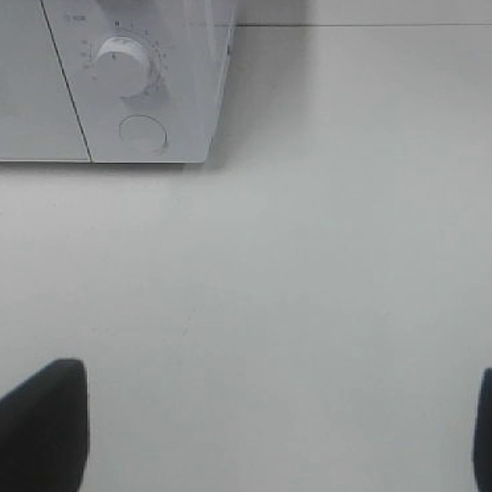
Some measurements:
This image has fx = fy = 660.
Q: For alignment with the microwave at pixel (60,53), what lateral step should the arm take?
A: 152 mm left
Q: For alignment with the round button at pixel (143,132), what lateral step should the arm take?
A: 106 mm left
Q: How far vertically does the microwave at pixel (60,53) sit from the gripper's forward line, in the gripper's own frame?
A: 34 mm up
Q: Give me the depth of the microwave at pixel (60,53).
A: ~451 mm
